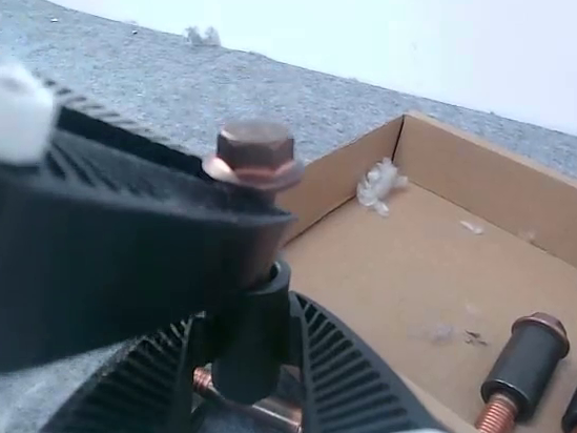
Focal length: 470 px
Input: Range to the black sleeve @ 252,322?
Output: 11 centimeters
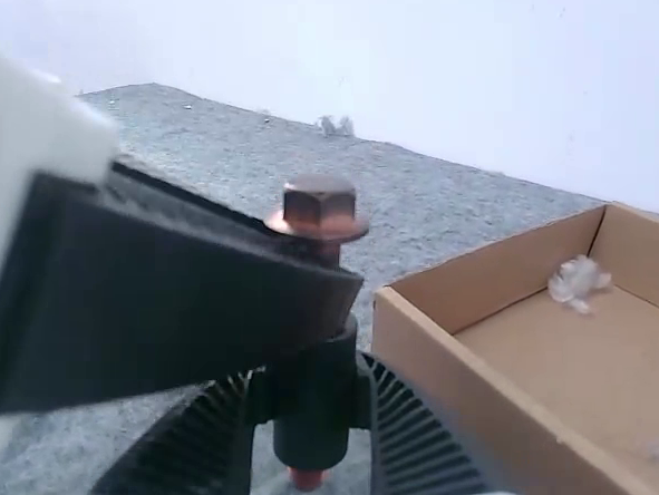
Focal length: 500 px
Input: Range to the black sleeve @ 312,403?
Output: 10 centimeters
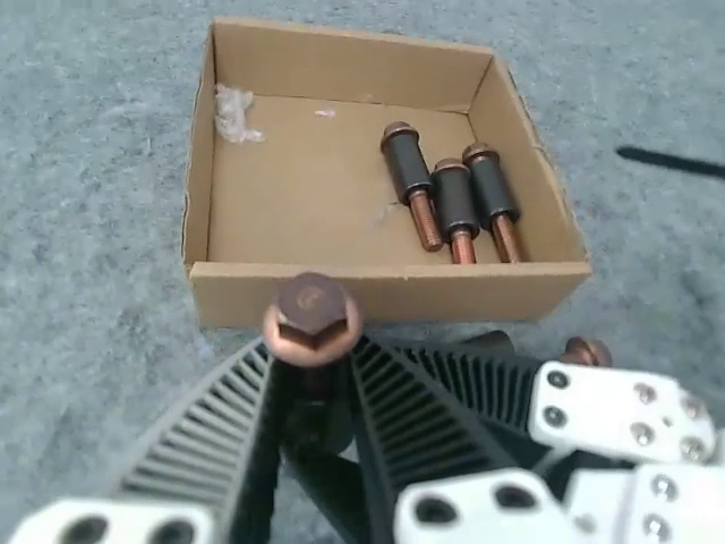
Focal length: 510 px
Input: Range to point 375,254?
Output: 24 centimeters
